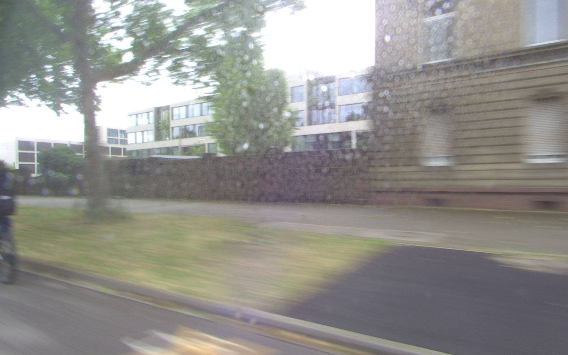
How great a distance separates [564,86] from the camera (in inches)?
458

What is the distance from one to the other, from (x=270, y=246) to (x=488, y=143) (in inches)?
382

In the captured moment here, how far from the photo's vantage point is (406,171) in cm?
1450

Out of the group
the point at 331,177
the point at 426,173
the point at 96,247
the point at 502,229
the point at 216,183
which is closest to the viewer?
the point at 96,247

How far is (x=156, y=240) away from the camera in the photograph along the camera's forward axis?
27.1 feet

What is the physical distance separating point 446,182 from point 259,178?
8958mm

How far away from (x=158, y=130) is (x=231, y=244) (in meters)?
75.1

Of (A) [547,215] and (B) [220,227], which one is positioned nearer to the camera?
(B) [220,227]

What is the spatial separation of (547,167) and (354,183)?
6.90 m

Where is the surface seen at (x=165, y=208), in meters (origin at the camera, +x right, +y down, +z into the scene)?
(-5.15, 1.27, 15.89)

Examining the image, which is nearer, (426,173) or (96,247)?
(96,247)

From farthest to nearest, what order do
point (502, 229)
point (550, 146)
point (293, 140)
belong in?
1. point (293, 140)
2. point (550, 146)
3. point (502, 229)

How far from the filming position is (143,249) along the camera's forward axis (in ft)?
23.6

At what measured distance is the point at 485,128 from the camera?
12.9 meters

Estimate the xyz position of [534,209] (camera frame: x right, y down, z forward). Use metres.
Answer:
(8.41, 1.04, 12.03)

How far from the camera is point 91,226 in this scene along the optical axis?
10485 mm

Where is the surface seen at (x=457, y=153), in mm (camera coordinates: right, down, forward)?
(6483, -862, 13442)

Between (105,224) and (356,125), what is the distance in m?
44.9

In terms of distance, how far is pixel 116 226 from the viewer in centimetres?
1040

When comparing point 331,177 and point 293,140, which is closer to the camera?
point 331,177

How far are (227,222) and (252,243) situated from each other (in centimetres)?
341

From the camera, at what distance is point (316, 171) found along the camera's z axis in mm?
16836

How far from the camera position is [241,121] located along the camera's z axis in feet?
109
